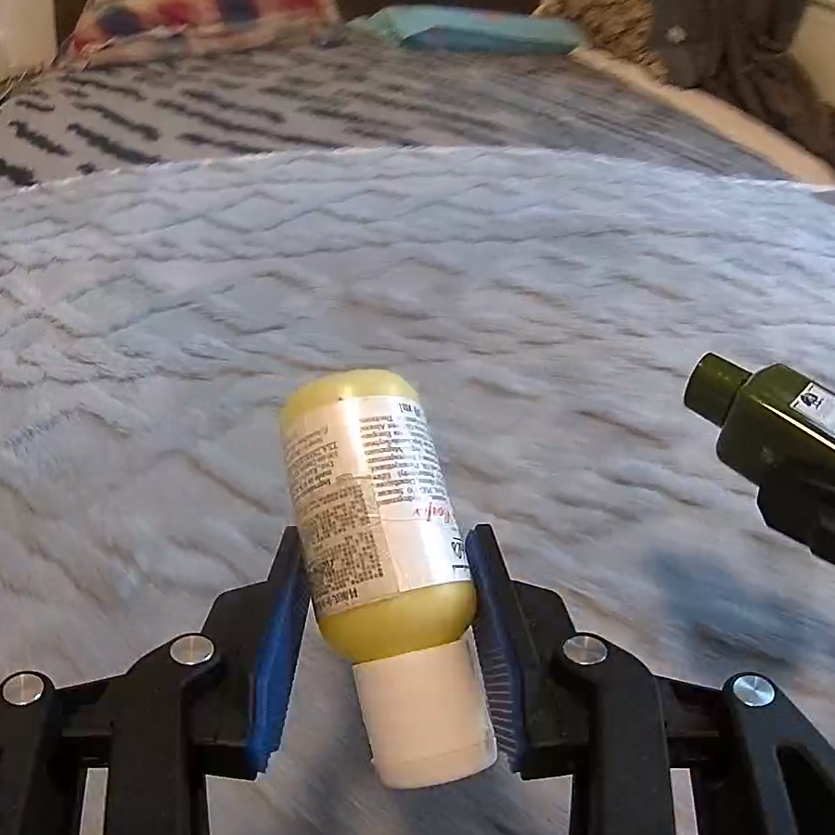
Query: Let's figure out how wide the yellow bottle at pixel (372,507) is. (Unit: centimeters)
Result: 2.9 centimeters.
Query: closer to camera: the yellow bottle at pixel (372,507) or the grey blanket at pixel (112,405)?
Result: The yellow bottle.
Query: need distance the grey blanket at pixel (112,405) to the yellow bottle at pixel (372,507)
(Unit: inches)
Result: 8.1 inches.
